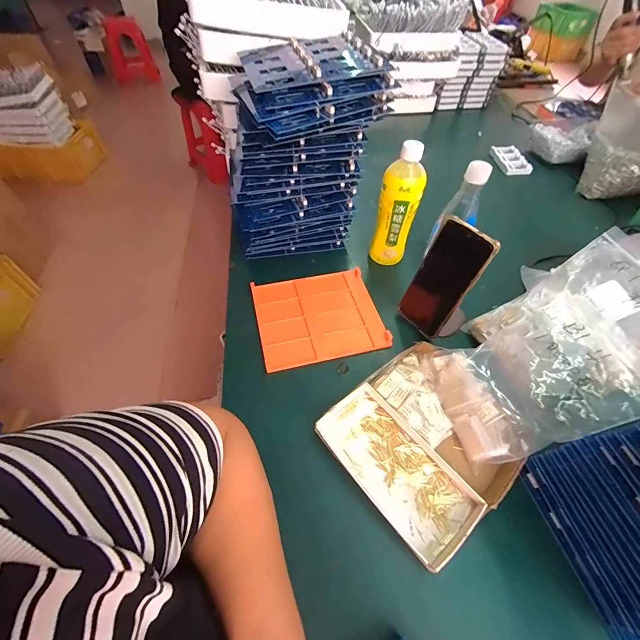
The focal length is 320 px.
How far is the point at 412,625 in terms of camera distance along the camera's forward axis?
30.0 cm

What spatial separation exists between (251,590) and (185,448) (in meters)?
0.109

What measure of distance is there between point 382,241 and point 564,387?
341mm

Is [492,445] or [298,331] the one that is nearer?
[492,445]

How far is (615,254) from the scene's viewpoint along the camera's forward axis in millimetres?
441

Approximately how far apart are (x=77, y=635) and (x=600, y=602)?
434 millimetres

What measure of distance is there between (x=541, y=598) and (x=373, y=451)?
210mm

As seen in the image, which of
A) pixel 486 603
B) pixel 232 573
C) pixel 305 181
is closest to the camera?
pixel 232 573

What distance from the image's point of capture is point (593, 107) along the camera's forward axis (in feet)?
3.246

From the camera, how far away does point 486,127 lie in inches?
40.79

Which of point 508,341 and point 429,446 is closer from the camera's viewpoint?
point 429,446

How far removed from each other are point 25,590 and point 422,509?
34.6 centimetres

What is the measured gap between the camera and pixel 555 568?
33.3 centimetres

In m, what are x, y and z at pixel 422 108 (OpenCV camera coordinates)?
(0.327, -0.675, 1.011)

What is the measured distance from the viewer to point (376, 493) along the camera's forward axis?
36.2 cm

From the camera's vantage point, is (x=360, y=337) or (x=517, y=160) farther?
(x=517, y=160)

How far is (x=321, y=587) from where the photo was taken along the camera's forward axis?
313 millimetres

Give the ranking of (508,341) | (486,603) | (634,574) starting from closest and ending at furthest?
(634,574) < (486,603) < (508,341)

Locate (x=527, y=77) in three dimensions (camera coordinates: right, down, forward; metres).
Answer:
(0.772, -0.901, 1.174)

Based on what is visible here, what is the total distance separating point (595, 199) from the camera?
0.736 meters

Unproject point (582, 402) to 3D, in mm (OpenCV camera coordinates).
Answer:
(310, 98, 373)

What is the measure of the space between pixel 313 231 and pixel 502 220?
0.573 metres

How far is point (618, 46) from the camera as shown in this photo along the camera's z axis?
85.1 centimetres
